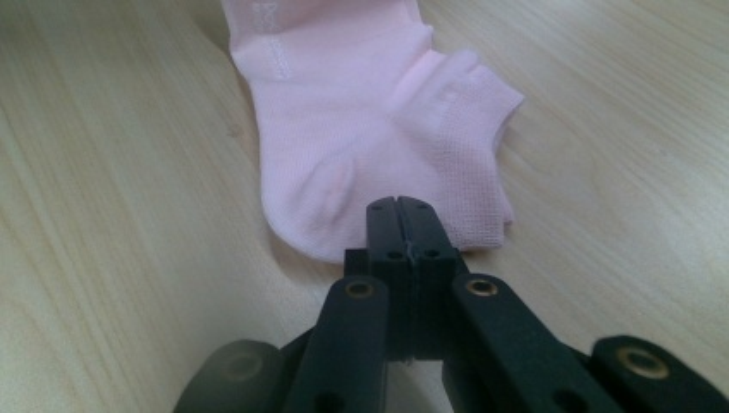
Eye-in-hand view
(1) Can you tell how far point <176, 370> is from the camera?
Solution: 9 centimeters.
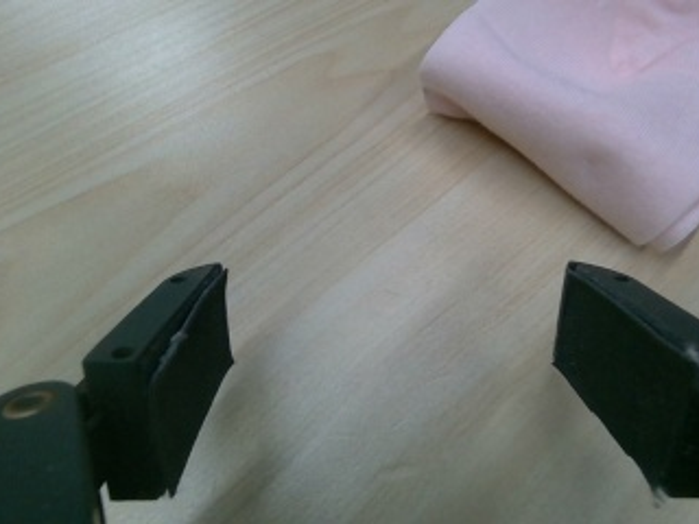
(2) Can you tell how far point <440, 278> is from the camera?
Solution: 13 centimeters.
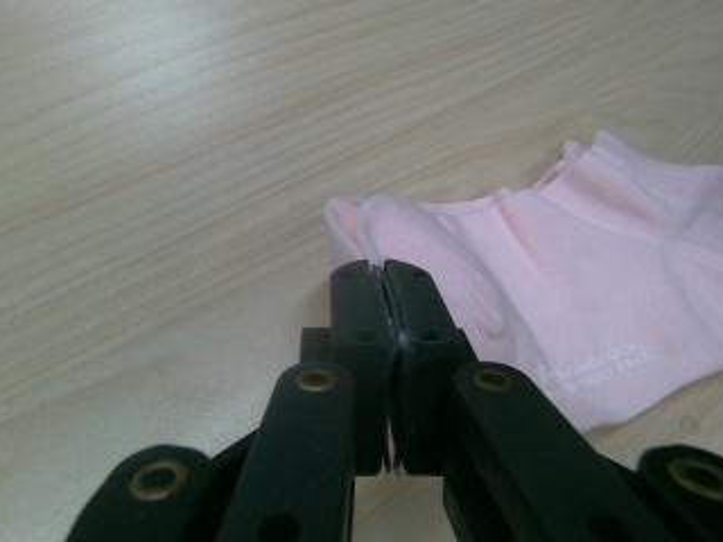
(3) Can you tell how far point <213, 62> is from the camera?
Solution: 20 centimeters.
